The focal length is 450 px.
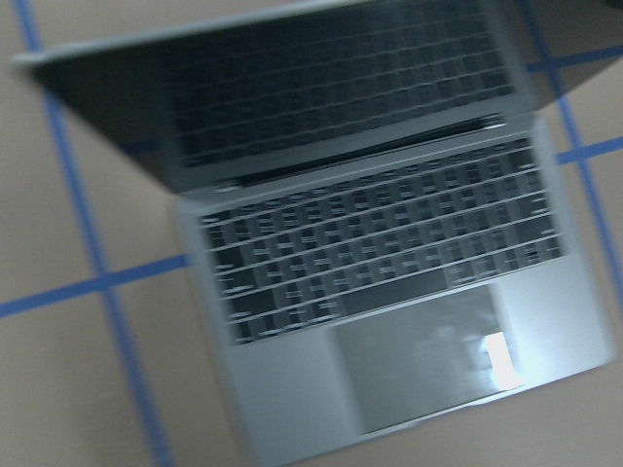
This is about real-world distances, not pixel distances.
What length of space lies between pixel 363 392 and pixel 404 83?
24.0 centimetres

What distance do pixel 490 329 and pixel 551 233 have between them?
93 millimetres

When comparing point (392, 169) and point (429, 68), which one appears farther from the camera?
point (392, 169)

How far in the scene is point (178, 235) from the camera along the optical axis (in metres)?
0.356

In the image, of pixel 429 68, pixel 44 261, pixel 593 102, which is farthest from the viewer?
pixel 593 102

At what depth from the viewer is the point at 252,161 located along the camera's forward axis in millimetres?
352

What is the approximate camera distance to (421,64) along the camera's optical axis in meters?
0.324

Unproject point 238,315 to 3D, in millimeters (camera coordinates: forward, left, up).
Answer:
(357, 58, -63)

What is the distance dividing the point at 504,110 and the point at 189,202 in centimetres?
26.8

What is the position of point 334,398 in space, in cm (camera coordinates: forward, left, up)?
(35.7, -1.8, -12.9)

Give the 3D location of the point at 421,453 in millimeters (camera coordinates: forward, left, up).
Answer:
(361, -88, -175)

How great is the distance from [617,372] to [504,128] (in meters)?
0.223

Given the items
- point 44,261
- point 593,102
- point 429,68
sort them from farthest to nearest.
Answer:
point 593,102, point 44,261, point 429,68

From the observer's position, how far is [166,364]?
35.3 cm

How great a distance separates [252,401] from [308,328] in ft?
0.235

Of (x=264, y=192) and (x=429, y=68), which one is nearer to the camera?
(x=429, y=68)

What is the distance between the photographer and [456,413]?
1.186 ft

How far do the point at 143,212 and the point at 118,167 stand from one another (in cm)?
4.0

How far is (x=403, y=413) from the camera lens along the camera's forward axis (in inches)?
14.20

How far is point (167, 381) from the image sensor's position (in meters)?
0.352

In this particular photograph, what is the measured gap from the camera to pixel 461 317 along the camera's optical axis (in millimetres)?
361

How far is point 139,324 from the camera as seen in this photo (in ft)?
1.157
